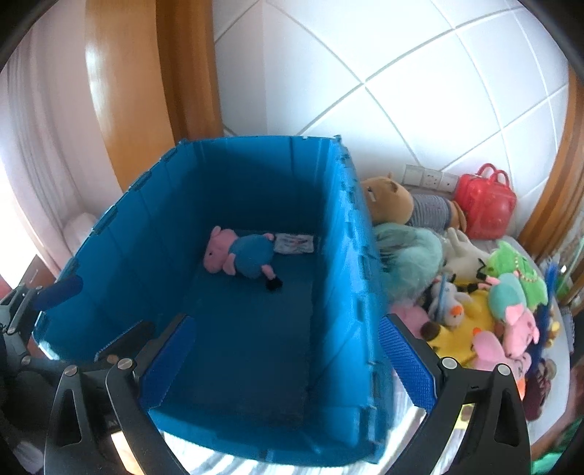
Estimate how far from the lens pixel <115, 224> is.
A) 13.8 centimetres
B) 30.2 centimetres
B

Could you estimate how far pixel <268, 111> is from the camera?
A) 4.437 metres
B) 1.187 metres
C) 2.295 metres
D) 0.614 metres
D

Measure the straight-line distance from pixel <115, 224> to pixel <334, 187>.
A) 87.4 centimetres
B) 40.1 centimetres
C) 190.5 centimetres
B

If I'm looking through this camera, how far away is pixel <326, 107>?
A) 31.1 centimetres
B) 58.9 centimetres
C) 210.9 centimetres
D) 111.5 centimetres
B

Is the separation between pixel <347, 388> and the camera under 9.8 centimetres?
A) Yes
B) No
B

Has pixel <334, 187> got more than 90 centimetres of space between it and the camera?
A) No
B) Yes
A

